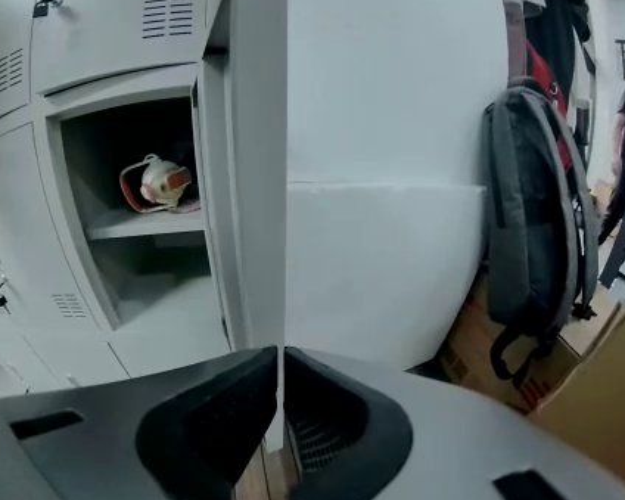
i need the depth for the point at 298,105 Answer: 25.5 cm
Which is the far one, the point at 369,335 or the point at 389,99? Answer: the point at 369,335
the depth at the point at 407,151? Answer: 31.9 cm
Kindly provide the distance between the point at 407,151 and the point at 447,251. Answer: 20.8 cm
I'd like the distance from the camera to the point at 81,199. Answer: 28.2 cm
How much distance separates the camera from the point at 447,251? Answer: 40.4 cm
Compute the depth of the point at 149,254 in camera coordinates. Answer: 60.5 cm
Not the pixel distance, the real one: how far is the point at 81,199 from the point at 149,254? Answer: 35.5 cm
